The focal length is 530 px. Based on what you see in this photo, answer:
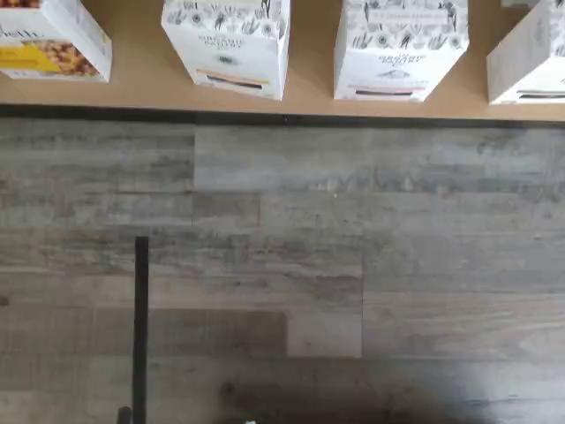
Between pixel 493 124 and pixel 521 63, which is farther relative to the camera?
pixel 493 124

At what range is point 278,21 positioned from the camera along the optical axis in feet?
1.723

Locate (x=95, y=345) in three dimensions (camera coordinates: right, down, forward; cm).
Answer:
(-27.5, 17.5, 75.7)

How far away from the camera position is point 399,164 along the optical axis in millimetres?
774

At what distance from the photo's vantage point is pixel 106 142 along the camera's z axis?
78.1cm

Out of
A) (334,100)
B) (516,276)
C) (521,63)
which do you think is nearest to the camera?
(521,63)

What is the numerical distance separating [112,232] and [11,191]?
0.160m

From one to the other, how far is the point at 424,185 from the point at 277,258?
0.237 meters

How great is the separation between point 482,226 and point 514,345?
172mm

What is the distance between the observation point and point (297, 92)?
27.95 inches

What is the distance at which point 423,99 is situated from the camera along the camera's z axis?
0.692 m

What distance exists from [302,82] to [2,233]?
479 mm

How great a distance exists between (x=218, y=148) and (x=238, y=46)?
0.240 m

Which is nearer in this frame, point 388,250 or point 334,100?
point 334,100

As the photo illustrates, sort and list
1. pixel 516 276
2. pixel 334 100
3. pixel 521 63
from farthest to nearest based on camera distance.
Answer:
1. pixel 516 276
2. pixel 334 100
3. pixel 521 63

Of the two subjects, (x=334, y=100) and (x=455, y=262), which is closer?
(x=334, y=100)

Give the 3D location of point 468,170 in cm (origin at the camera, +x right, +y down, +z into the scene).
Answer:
(25.8, -7.3, 77.2)

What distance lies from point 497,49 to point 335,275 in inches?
14.22

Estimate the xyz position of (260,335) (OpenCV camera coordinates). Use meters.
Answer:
(-0.041, 0.161, 0.755)

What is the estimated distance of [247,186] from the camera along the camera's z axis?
774 mm

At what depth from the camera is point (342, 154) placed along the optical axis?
2.548 feet

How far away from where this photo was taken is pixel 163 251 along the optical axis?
0.766 m

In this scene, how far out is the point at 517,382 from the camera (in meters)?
0.748
